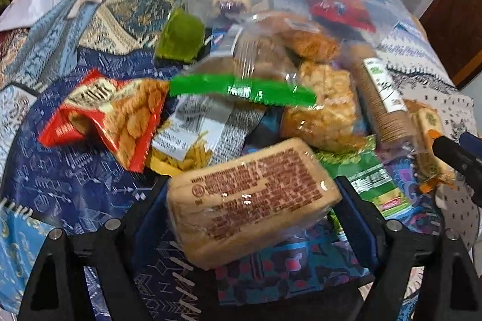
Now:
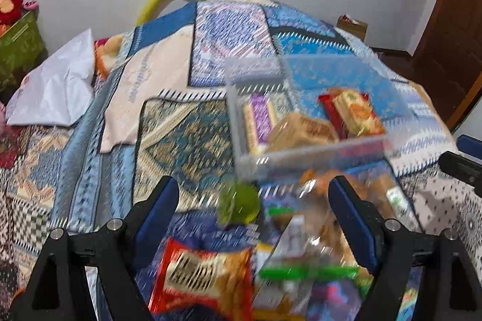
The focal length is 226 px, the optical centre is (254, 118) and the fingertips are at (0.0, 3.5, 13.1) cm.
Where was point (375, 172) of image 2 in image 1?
[354, 42]
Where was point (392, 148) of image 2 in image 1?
[375, 34]
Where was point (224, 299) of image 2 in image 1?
[114, 116]
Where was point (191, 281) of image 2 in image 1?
[91, 99]
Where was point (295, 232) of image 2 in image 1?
[230, 35]
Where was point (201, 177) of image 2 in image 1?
[152, 22]
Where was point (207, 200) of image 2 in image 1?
[150, 41]
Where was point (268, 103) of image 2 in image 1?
out of view
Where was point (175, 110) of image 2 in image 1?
out of view
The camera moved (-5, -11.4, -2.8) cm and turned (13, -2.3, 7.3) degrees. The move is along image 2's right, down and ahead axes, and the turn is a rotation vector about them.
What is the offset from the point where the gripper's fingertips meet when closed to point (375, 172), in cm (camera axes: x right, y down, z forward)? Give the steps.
Match in image 1: (354, 42)
Lens distortion: too large to triangulate
Estimated depth ≈ 27.9 cm
Right of the camera ≈ 17.1 cm
Down from the camera ≈ 7.5 cm
Offset = (right, down, depth) - fingertips = (17.1, 7.5, 27.9) - (0.0, 3.5, 13.1) = (17.1, 4.0, 14.8) cm
Between the fingers? no
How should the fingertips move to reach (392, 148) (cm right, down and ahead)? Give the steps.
Match in image 1: (375, 34)
Lens distortion: too large to triangulate
Estimated depth ≈ 28.2 cm
Right of the camera ≈ 20.1 cm
Down from the camera ≈ 4.4 cm
Offset = (right, down, depth) - fingertips = (20.1, 4.4, 28.2) - (0.0, 3.5, 13.1) = (20.1, 0.9, 15.1) cm
Between the fingers? no
